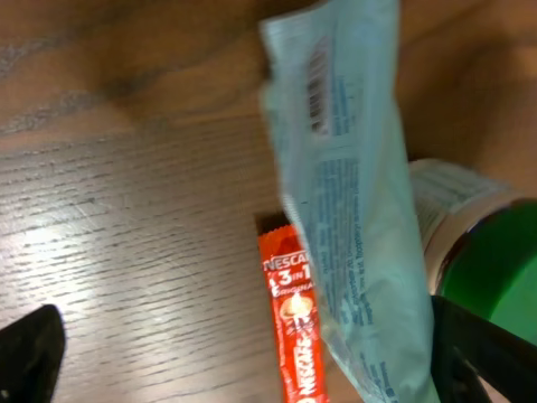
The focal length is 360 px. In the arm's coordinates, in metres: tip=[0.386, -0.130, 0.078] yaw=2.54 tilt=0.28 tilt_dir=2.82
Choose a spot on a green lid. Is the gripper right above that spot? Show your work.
Green lid: pixel (520, 272)
Spot straight below the gripper: (187, 211)
Gap right in the picture ≈ 0.104 m
Gap up in the picture ≈ -0.001 m
Picture right, in the arm's axes = (cos(yaw), sin(yaw)) = (cos(2.54), sin(2.54)) = (-0.824, 0.566)
Picture up, in the arm's axes = (-sin(yaw), cos(yaw)) = (-0.566, -0.824)
Move = gap right * picture right + gap up * picture up = 0.104 * (-0.824, 0.566) + (-0.001) * (-0.566, -0.824) = (-0.085, 0.060) m
Goal = tip + move = (0.386, -0.130) + (-0.085, 0.060) = (0.301, -0.070) m
Distance to move = sqrt((-0.085)^2 + 0.060^2) = 0.104 m
Lined up (within 0.02 m)? 0.104 >= 0.02, so no
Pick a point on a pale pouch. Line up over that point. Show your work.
Pale pouch: pixel (331, 43)
Spot straight below the gripper: (187, 211)
Gap right in the picture ≈ 0.059 m
Gap up in the picture ≈ 0.075 m
Picture right, in the arm's axes = (cos(yaw), sin(yaw)) = (cos(2.54), sin(2.54)) = (-0.824, 0.566)
Picture up, in the arm's axes = (-sin(yaw), cos(yaw)) = (-0.566, -0.824)
Move = gap right * picture right + gap up * picture up = 0.059 * (-0.824, 0.566) + 0.075 * (-0.566, -0.824) = (-0.091, -0.028) m
Goal = tip + move = (0.386, -0.130) + (-0.091, -0.028) = (0.295, -0.158) m
Distance to move = sqrt((-0.091)^2 + (-0.028)^2) = 0.095 m
Lined up before moving (within 0.02 m)? 0.095 >= 0.02, so no
